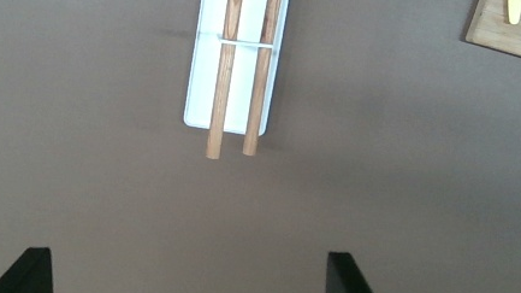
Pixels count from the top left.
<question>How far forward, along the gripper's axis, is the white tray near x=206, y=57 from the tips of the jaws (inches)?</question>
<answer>16.7 in</answer>
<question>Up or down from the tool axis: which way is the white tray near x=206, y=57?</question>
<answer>up</answer>
